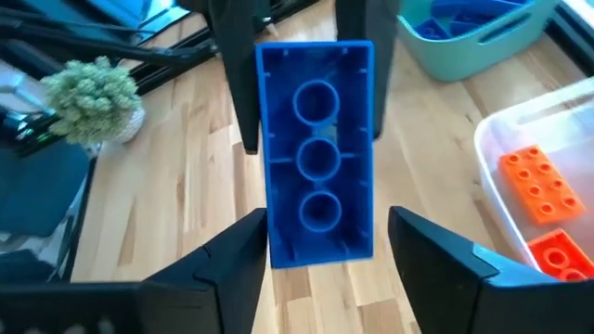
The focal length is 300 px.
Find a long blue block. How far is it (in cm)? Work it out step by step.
Pixel: (314, 73)
Opposite edges: (314, 41), (319, 262)
Apparent size = √((319 − 314)² + (262 − 41)²) = 221 px
Physical size ≈ 6.7 cm
Distance = focal length × physical size / apparent size = 300 × 6.7 / 221 = 9.1 cm
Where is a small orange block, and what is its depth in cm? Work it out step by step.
Pixel: (549, 199)
Opposite edges: (517, 151), (563, 220)
Apparent size = √((563 − 517)² + (220 − 151)²) = 83 px
Physical size ≈ 6.5 cm
Distance = focal length × physical size / apparent size = 300 × 6.5 / 83 = 23.5 cm
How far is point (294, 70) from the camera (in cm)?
9.5
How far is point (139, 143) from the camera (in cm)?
55.0
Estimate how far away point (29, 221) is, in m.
1.184
